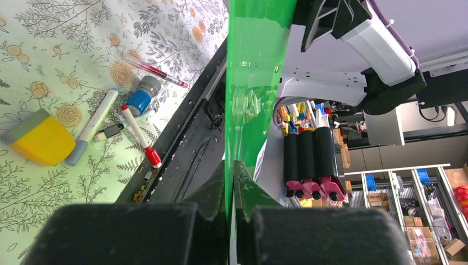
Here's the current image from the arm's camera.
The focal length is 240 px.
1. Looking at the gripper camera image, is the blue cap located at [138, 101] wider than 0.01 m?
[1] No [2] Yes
[2]
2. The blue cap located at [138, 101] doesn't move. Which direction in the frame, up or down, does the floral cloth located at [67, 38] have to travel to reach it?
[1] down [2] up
[1]
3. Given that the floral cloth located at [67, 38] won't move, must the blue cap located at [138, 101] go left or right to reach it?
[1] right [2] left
[2]
